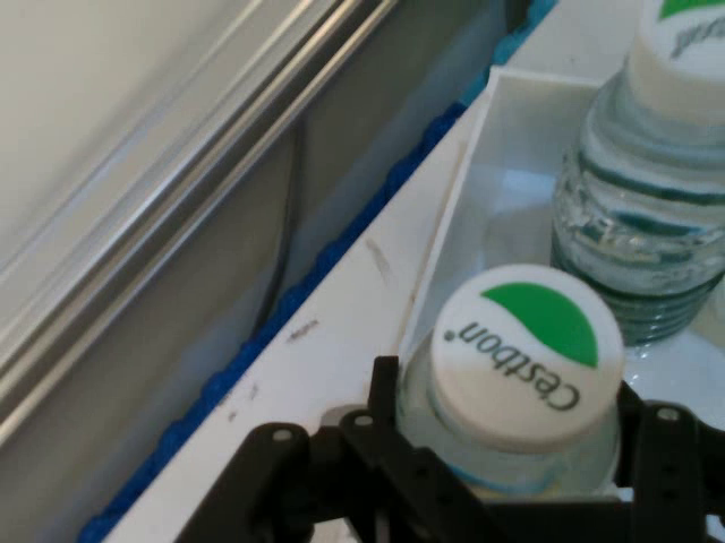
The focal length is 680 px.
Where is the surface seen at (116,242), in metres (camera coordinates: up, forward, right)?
(0.017, 0.415, -0.149)

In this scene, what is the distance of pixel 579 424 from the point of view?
0.412 feet

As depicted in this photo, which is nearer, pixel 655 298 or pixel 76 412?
pixel 655 298

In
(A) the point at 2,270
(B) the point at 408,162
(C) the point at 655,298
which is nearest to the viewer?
(C) the point at 655,298

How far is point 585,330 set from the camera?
0.445ft

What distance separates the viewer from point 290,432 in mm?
136

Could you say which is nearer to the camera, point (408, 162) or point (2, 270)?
point (2, 270)

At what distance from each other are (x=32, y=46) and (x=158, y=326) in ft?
0.82

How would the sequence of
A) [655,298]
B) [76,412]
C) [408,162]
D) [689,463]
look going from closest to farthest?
[689,463] < [655,298] < [76,412] < [408,162]

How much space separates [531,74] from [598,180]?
0.11 metres

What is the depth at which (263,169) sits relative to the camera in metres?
0.57

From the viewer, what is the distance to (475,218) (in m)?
0.33

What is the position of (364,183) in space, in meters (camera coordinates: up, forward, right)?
(0.090, 0.707, 0.001)

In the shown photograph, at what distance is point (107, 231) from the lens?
0.42m

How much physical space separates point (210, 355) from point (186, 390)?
0.04 metres

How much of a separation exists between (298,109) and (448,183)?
6.04 inches

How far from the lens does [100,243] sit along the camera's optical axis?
0.41 metres

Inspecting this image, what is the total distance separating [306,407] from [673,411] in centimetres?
22.5

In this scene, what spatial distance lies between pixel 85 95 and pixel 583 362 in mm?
387

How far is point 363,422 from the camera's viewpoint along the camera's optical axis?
137 mm

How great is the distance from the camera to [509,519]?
10.7 cm

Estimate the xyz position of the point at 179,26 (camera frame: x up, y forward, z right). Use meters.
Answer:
(0.160, 0.452, -0.120)

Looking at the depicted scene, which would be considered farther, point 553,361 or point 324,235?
point 324,235
